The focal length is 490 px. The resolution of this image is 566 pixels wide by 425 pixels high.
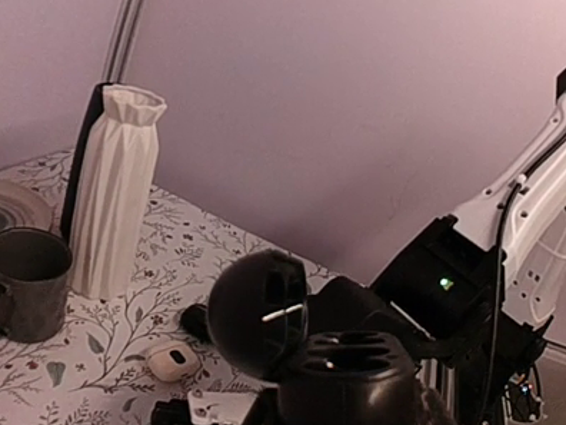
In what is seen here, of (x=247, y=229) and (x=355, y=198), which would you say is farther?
(x=247, y=229)

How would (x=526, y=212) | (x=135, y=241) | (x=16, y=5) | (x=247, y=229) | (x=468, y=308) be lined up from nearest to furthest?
(x=468, y=308) < (x=526, y=212) < (x=135, y=241) < (x=16, y=5) < (x=247, y=229)

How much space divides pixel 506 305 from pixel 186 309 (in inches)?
14.66

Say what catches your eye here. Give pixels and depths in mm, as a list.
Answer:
- open charging case (345,397): 73 mm

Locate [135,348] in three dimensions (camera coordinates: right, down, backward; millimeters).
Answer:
(-162, 148, -504)

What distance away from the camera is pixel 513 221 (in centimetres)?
32.4

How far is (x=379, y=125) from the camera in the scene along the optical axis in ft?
2.461

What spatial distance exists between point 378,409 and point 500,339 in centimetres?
53.0

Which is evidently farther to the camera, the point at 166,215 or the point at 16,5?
the point at 166,215

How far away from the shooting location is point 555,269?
0.468m

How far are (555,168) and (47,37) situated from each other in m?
0.729

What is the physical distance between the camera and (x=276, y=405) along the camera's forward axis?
9.0 cm

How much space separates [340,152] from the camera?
0.785 m

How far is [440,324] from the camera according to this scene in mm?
314

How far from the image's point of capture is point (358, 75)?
737 millimetres

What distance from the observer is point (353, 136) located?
30.30 inches

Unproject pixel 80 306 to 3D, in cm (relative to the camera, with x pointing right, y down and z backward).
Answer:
(-23.4, 11.1, -52.7)

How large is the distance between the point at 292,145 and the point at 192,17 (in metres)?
0.290
